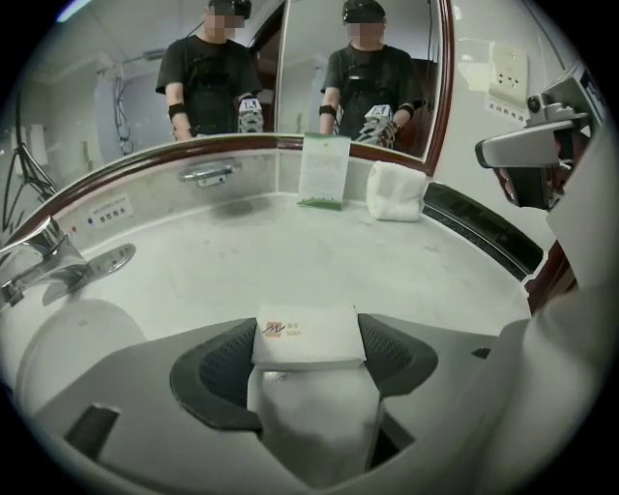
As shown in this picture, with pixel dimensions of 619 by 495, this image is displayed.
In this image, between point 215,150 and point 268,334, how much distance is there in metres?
0.31

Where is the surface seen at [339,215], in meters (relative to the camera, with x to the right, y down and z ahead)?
(0.065, -0.060, 0.279)

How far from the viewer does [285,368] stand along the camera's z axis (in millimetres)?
77

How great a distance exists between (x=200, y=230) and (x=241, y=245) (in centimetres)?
9.0

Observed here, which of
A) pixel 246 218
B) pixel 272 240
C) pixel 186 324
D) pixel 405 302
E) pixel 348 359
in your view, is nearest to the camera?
pixel 348 359

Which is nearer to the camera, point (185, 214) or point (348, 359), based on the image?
point (348, 359)

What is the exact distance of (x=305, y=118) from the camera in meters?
0.25

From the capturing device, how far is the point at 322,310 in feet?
0.31

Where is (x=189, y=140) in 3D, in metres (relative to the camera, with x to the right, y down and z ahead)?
(-0.210, -0.188, 0.182)

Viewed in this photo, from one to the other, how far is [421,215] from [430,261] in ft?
0.68

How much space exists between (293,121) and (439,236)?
401mm

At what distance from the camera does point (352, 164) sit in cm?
28.6

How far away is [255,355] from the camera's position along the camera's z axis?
7.2 centimetres

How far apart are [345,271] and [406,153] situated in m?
0.32

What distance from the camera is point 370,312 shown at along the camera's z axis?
12.3cm

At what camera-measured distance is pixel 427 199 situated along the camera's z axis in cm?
30.1

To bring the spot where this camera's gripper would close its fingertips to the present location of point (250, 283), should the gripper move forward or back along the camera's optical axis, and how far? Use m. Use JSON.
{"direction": "forward", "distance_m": 0.030}

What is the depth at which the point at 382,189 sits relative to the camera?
0.27 metres

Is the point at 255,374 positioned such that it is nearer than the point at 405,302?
Yes

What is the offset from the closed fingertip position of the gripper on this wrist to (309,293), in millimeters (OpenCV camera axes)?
(-5, -7, 28)

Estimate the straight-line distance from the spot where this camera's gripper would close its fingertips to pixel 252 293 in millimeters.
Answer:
64

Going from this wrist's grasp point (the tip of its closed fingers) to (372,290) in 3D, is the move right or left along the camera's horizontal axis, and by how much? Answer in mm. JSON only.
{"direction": "right", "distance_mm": 62}

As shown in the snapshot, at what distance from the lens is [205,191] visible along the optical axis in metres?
0.25

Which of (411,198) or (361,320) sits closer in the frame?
(361,320)

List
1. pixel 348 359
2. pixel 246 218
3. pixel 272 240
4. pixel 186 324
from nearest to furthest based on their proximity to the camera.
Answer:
pixel 348 359
pixel 186 324
pixel 272 240
pixel 246 218

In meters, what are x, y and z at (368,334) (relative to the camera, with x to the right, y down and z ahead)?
(0.039, 0.055, 0.079)

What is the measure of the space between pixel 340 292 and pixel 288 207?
8.20 inches
